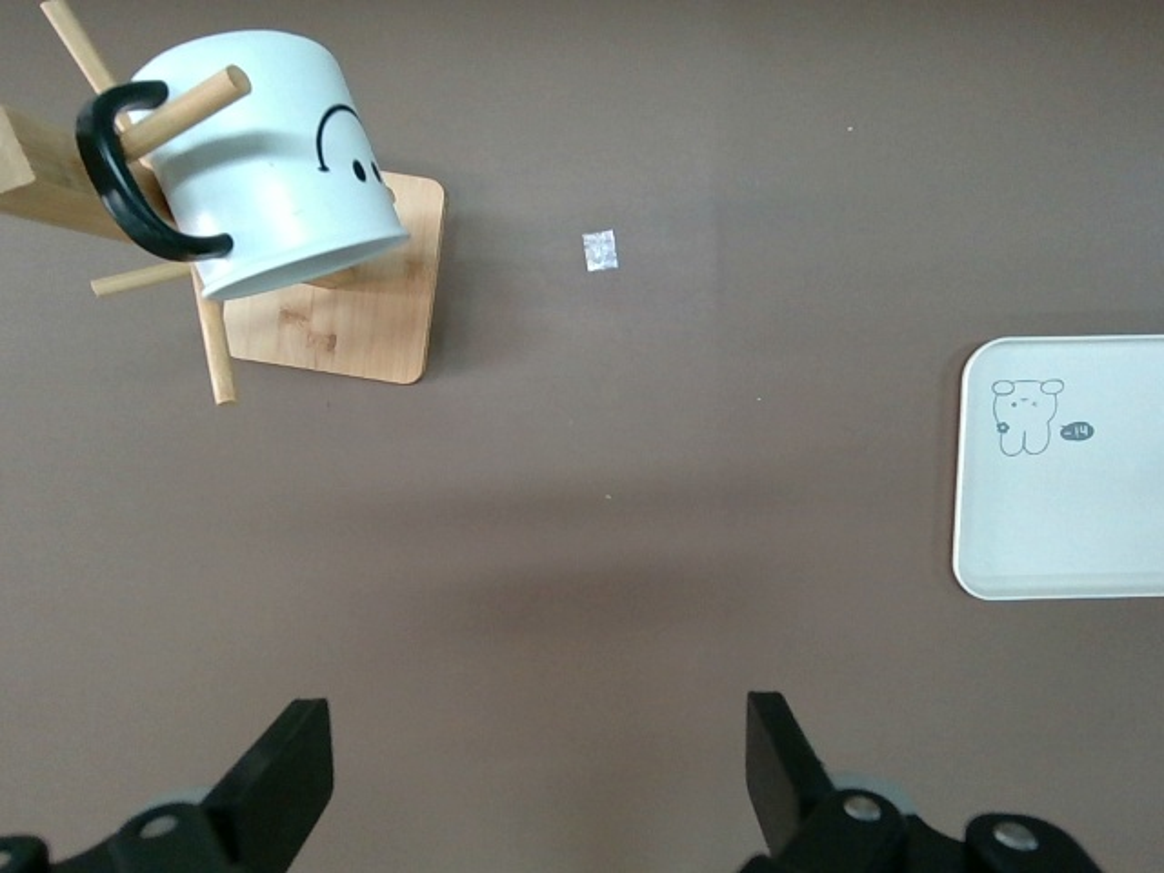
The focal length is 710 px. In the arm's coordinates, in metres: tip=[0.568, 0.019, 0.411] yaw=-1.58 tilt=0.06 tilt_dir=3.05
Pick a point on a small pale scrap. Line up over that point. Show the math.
Small pale scrap: pixel (599, 250)
Spot straight below the gripper: (577, 445)
Gap right in the picture ≈ 0.021 m
Gap up in the picture ≈ 0.155 m
Picture right, in the arm's axes = (cos(yaw), sin(yaw)) = (cos(-1.58), sin(-1.58)) = (-0.009, -1.000)
Picture up, in the arm's axes = (-sin(yaw), cos(yaw)) = (1.000, -0.009)
Move = gap right · picture right + gap up · picture up = 0.021 · (-0.009, -1.000) + 0.155 · (1.000, -0.009) = (0.155, -0.022) m
Goal = tip + move = (0.568, 0.019) + (0.155, -0.022) = (0.723, -0.003) m
Distance to move = √(0.155² + (-0.022)²) = 0.157 m
Lined up already (within 0.02 m)? 0.157 ≥ 0.02, so no
